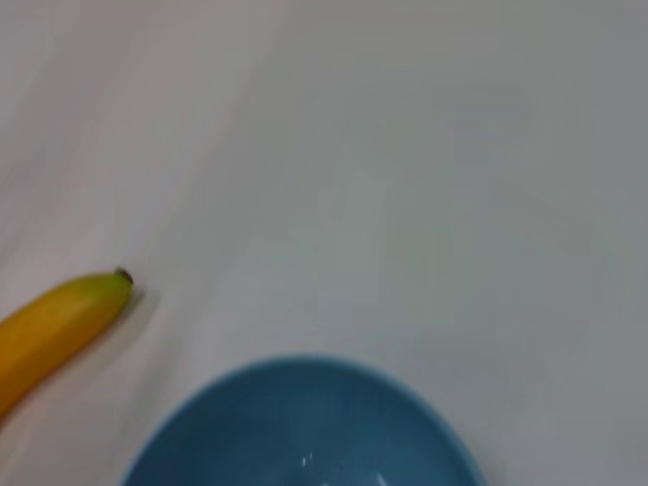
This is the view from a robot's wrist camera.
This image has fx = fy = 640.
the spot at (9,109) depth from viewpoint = 51.4 cm
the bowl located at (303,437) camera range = 27.2 cm
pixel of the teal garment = no teal garment in view
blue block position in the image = not visible
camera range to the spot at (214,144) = 41.5 cm
